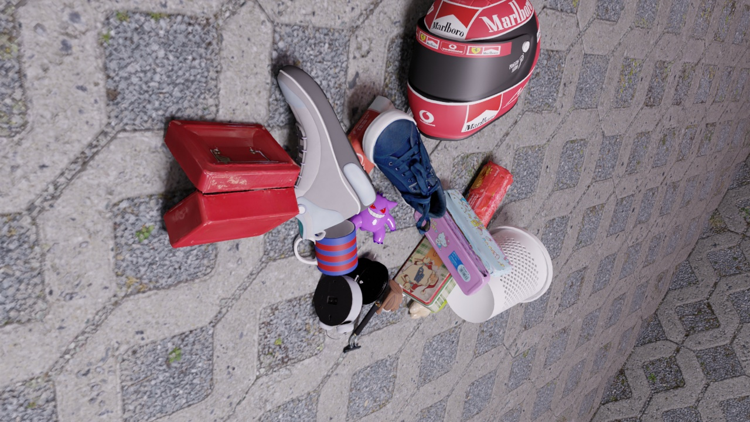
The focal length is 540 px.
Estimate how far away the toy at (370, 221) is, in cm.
101.0
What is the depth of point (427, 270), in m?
1.132
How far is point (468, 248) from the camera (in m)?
1.056
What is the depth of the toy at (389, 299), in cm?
112.4
